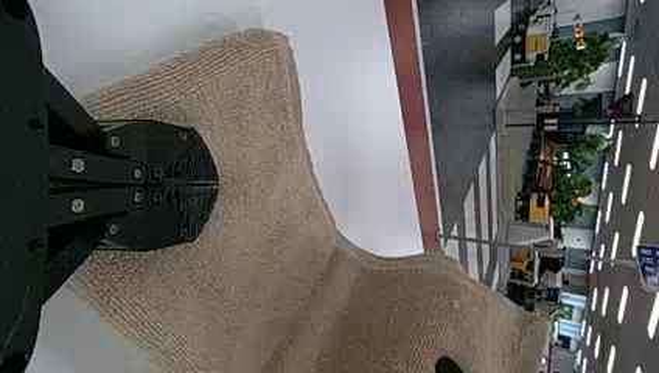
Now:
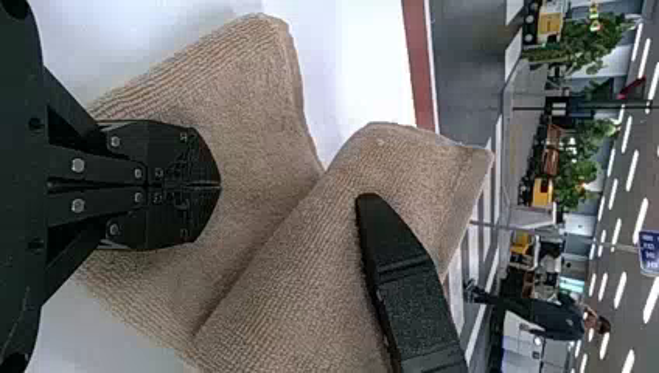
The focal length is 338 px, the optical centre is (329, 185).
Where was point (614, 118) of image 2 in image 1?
[605, 133]
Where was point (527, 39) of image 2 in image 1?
[516, 58]
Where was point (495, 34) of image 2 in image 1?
[484, 55]
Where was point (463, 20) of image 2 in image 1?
[453, 42]
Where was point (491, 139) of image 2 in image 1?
[486, 155]
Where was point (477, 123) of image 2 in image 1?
[471, 141]
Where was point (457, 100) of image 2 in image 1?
[450, 118]
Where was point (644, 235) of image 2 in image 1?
[642, 249]
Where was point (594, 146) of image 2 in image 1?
[587, 160]
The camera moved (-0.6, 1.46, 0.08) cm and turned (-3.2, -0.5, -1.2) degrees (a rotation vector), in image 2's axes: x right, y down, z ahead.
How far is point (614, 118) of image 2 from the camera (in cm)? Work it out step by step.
In image 1: (605, 133)
Lens distortion: small
With the camera's turn undone = (605, 133) rotated by (3.2, 0.5, 1.2) degrees = (614, 119)
Shift in y = 119 - 118 = 1 px, too small to triangulate
Depth ~ 1089.8 cm
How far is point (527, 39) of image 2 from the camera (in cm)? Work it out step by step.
In image 1: (516, 58)
Lens distortion: small
With the camera's turn undone = (516, 58) rotated by (3.2, 0.5, 1.2) degrees = (527, 39)
Shift in x = 527 - 527 = 0 px, too small to triangulate
Depth ~ 737.0 cm
